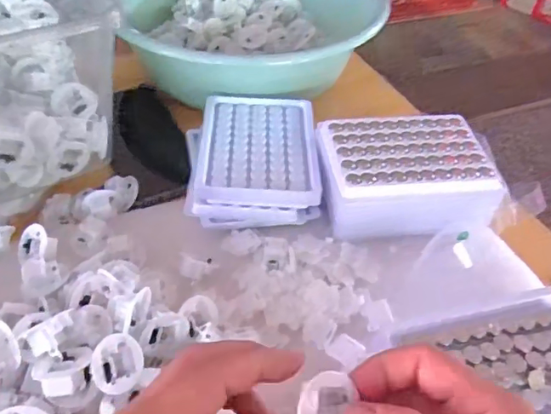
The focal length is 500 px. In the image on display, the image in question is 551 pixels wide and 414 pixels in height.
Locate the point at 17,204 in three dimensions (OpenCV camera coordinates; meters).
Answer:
(-0.206, -0.002, 0.394)

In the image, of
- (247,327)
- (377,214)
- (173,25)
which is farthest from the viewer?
(173,25)

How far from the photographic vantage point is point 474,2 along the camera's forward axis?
98.82 inches

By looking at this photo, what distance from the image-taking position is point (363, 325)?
356mm

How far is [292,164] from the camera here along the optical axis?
16.26 inches

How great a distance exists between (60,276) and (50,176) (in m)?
0.080

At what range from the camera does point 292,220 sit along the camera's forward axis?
0.404 m

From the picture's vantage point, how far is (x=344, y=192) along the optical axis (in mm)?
374

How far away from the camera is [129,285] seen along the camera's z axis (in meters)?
0.324

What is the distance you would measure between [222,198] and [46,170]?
132 mm

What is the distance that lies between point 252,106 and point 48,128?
0.189m

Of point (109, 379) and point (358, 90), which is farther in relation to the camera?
point (358, 90)

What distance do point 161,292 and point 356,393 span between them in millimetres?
169

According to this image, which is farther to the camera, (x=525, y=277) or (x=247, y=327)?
(x=525, y=277)

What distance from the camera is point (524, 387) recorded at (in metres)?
0.300

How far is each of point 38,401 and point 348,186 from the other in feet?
0.799

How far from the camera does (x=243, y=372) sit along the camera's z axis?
21.6 centimetres

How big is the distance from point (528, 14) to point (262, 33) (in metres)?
2.306

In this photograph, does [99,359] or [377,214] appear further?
[377,214]

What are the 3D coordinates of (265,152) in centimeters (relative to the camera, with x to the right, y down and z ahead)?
(-0.8, -4.6, 42.5)

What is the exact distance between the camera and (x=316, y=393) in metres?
0.216

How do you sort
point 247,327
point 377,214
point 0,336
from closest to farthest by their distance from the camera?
point 0,336 < point 247,327 < point 377,214

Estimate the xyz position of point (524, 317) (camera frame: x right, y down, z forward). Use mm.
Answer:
(159, 71, 328)
